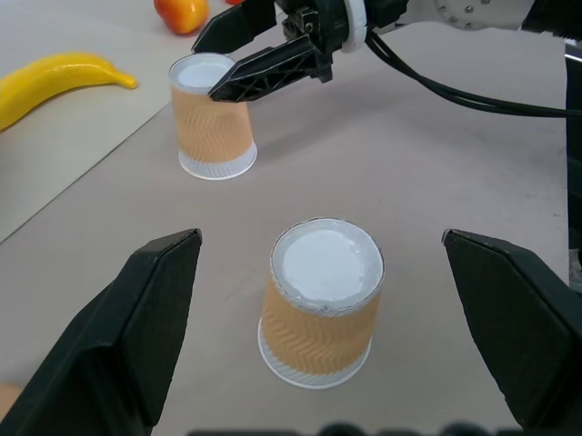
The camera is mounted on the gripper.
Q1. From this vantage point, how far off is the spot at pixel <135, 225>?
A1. 281 mm.

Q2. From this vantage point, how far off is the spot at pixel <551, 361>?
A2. 60 mm.

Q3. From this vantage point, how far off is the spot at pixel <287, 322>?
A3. 173 mm.

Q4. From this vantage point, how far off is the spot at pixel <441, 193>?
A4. 302 mm.

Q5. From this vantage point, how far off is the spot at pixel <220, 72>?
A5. 276 mm.

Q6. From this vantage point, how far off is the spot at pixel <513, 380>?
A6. 69 mm.

